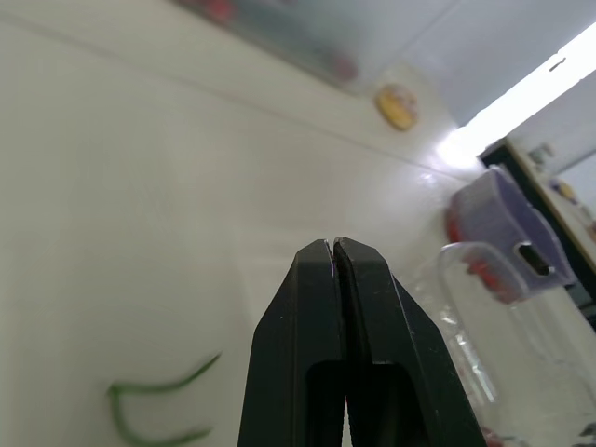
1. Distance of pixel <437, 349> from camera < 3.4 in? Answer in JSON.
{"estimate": true}
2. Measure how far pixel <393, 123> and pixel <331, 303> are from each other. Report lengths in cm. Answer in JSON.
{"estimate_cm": 53.7}
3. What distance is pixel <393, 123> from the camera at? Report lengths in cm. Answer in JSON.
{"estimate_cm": 55.7}
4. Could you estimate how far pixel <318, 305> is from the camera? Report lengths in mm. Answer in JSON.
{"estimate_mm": 66}
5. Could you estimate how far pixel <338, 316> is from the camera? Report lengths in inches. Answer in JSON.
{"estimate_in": 2.6}
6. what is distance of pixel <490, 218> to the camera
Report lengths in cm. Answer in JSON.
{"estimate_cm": 42.0}
